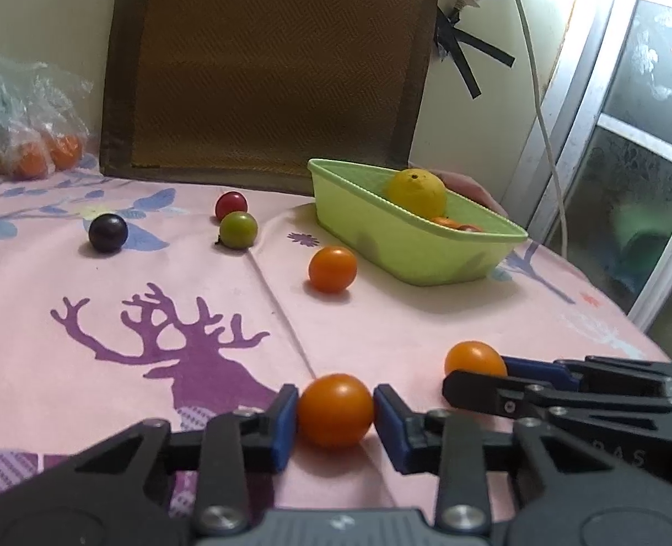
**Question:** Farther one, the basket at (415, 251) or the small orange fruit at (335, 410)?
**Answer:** The basket is further away.

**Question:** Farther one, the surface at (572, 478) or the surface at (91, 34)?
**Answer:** The surface at (91, 34) is further away.

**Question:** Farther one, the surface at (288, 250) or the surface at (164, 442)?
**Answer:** The surface at (288, 250) is further away.

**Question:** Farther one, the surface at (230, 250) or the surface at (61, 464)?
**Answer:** The surface at (230, 250) is further away.

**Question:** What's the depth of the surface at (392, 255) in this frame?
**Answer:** 305 millimetres or so.

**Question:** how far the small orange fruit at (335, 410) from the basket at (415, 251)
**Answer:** It comes to 174 millimetres.

